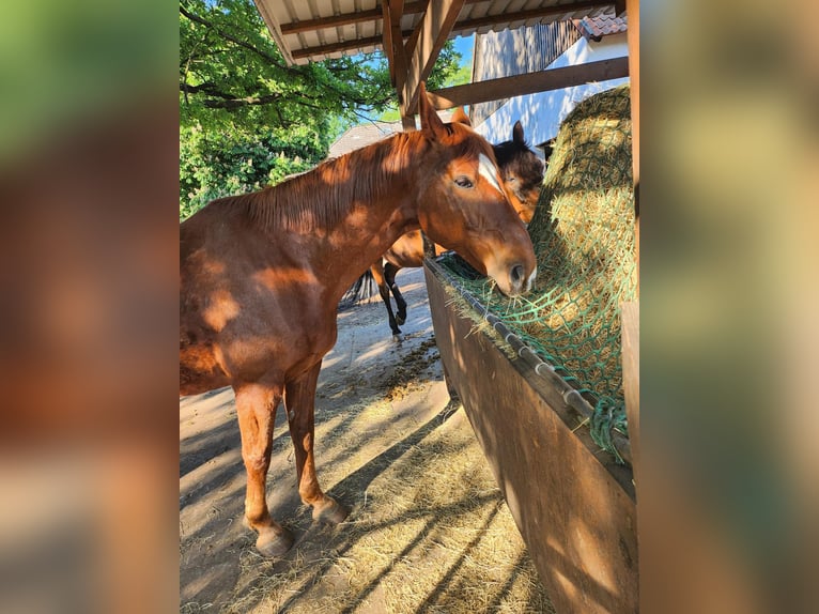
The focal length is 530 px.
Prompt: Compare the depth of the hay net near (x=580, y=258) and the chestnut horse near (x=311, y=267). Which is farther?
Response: the hay net

